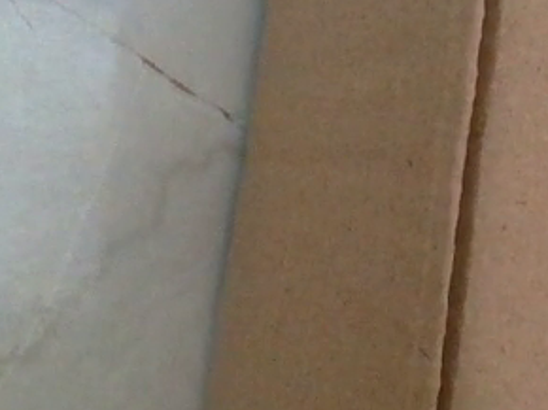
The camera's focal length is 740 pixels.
Distance of the surface at column 246, row 110 from the lens, in centimeters? Round it. Format: JSON Answer: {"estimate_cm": 13}
Give an estimate of the distance between the surface at column 244, row 131 and the surface at column 299, row 339. In centimeters, please. Round it. Format: JSON Answer: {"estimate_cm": 4}
Give me the depth of the surface at column 299, row 140. In centimeters, please. Round it. Format: JSON Answer: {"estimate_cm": 10}
From this vantage point, how far off is the surface at column 244, row 131, in centimeters? Round it. Format: JSON Answer: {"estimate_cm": 13}
Depth of the surface at column 361, row 40 from the viewer, in centimeters? Round it. Format: JSON Answer: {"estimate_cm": 9}
Compare the depth of the surface at column 17, row 191 and the surface at column 401, row 371. Which is farther? Format: JSON Answer: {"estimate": "surface at column 17, row 191"}
Judge whether the surface at column 299, row 339 lies more than 13cm away from the camera. Format: JSON Answer: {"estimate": false}
For the log: distance between the surface at column 246, row 110 and the surface at column 401, row 371, in centimeters? Round it. Format: JSON Answer: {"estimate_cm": 6}
